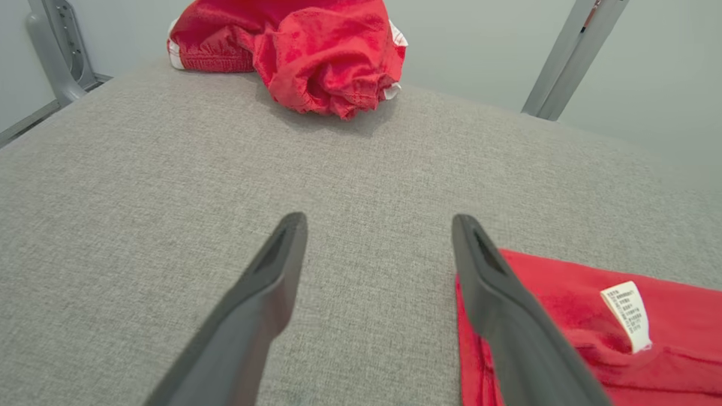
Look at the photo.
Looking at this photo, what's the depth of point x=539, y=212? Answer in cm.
27.5 cm
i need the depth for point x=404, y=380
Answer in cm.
17.6 cm
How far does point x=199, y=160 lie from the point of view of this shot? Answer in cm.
26.5 cm
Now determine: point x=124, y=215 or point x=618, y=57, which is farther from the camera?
point x=618, y=57
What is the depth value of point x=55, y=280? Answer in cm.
18.9 cm
